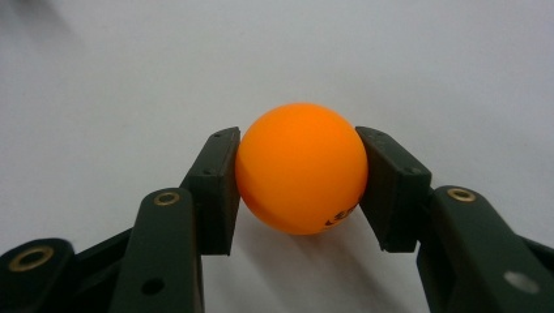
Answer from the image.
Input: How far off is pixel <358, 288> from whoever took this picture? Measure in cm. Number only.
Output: 10.1
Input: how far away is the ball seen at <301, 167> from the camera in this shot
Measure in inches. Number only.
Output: 3.1
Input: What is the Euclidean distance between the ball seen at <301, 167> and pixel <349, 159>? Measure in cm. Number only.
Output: 1.5
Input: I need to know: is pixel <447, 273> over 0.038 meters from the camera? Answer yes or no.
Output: yes
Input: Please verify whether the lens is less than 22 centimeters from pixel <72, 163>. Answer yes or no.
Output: yes
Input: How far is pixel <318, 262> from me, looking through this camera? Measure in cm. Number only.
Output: 10.7
